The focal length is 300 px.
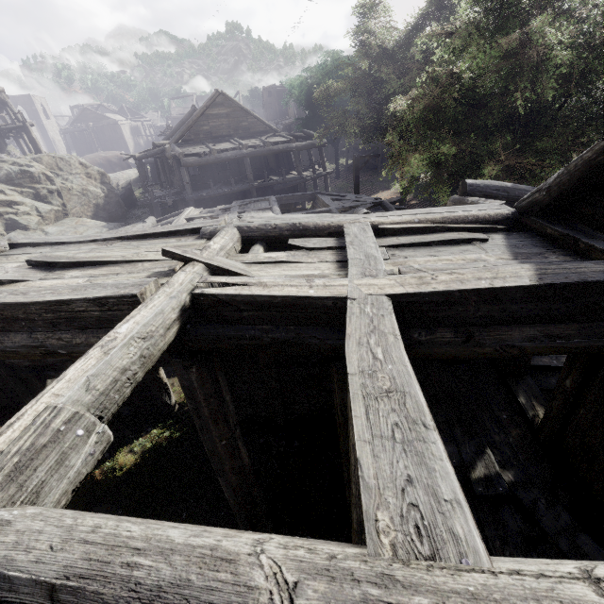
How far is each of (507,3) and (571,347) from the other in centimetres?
1157

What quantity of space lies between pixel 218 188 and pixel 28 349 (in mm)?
21023

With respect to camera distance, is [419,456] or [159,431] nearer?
[419,456]

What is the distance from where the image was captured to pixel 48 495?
1.47 metres

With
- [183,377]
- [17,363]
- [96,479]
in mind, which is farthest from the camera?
[17,363]

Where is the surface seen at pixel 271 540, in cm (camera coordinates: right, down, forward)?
(-11, 87, 110)

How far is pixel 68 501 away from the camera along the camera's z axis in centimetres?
159

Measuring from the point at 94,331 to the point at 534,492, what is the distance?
5657 millimetres

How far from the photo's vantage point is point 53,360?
25.3ft

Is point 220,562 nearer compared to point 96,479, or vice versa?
point 220,562

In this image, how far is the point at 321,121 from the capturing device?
33.1 metres

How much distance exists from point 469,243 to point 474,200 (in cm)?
242

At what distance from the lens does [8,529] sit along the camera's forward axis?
120 cm

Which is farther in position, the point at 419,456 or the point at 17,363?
the point at 17,363

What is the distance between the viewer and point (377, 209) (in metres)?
12.6

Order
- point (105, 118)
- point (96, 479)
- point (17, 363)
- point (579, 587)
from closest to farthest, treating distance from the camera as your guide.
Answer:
point (579, 587), point (96, 479), point (17, 363), point (105, 118)

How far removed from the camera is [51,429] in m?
1.63

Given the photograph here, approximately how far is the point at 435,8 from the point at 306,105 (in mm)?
17498

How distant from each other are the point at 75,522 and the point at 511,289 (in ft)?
10.5

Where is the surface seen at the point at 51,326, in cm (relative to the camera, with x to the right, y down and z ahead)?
(-283, 27, 341)

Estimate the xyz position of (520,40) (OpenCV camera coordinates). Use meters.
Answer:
(5.72, -6.86, 7.91)

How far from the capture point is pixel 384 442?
4.54 ft

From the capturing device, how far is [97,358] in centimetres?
216
